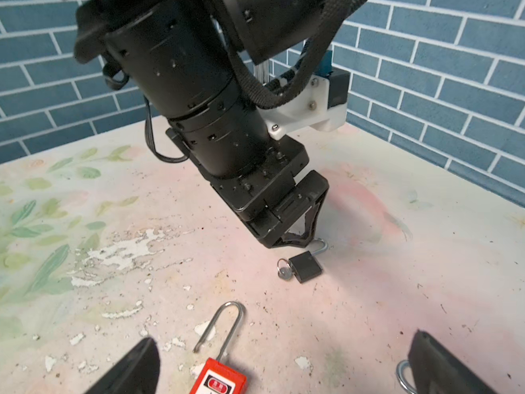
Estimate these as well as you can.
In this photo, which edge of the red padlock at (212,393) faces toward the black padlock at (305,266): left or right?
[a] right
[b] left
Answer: [a]
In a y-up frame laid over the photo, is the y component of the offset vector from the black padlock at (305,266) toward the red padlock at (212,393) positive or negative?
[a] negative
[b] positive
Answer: [a]
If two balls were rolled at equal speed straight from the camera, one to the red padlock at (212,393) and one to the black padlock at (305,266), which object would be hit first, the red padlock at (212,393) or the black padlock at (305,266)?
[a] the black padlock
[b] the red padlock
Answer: [b]
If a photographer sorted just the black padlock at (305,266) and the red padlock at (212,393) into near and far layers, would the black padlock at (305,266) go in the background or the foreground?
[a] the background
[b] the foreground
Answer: [a]
